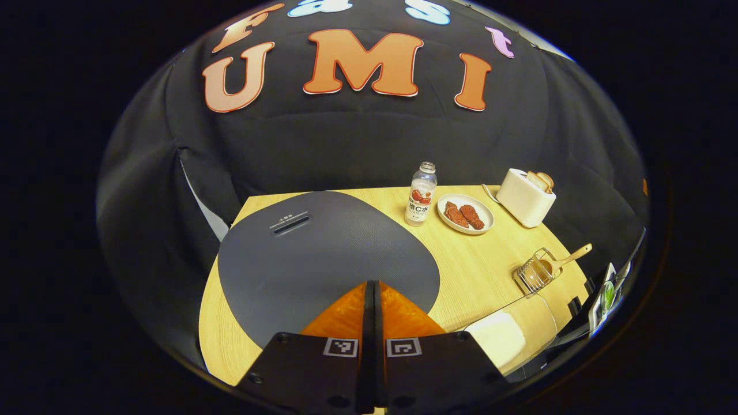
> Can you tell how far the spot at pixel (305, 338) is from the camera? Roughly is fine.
That's 6 cm.
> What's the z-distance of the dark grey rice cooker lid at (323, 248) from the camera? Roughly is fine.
About 18 cm from the camera.
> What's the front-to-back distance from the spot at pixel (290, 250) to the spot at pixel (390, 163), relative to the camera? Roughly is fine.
45 cm farther.
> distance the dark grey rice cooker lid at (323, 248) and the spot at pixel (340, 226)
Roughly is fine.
Straight line: 4 cm.
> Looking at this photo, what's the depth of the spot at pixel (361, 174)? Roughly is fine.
The depth is 64 cm.
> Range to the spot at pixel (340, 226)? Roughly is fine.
Close to 21 cm.
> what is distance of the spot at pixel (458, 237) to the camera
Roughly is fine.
Approximately 43 cm.
